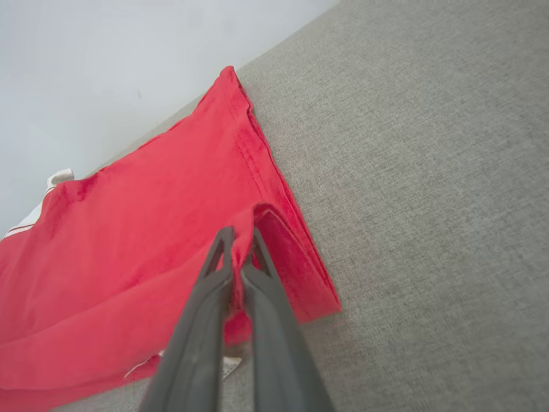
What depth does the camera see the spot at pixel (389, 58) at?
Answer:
0.214 meters from the camera.
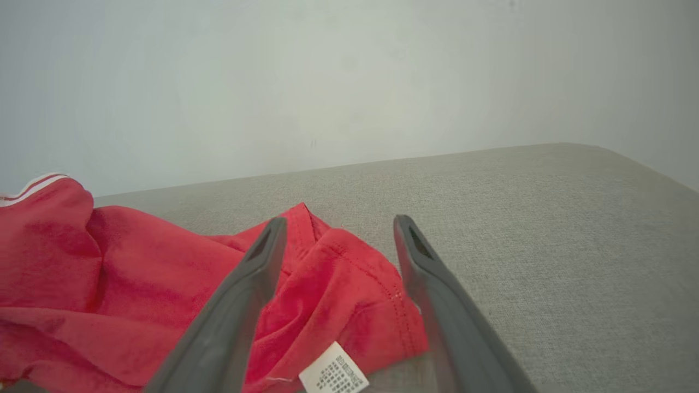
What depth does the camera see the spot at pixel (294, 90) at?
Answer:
0.549 meters from the camera.
